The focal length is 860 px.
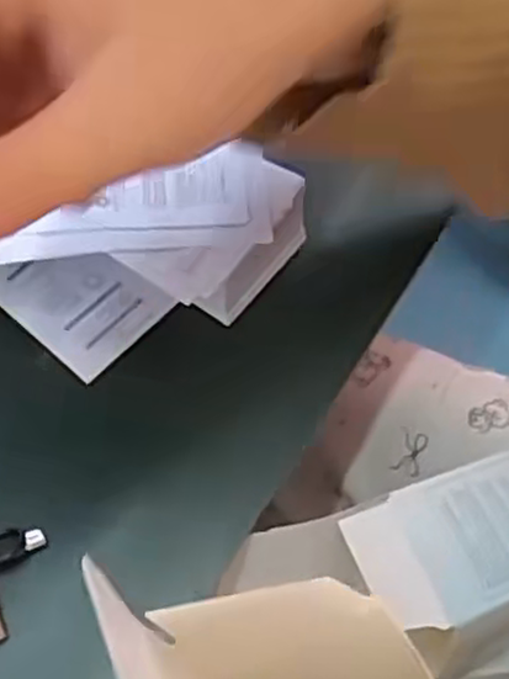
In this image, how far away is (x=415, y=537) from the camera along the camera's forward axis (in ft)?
1.156

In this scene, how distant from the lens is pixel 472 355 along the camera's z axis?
131.8cm

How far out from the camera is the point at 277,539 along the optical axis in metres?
0.328

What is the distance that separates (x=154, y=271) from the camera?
329 mm

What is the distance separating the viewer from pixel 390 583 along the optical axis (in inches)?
13.23

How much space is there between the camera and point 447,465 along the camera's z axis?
0.488m

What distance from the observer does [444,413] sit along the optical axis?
1.629 ft

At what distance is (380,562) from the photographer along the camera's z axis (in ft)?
1.112

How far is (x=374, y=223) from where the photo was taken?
1.313 feet
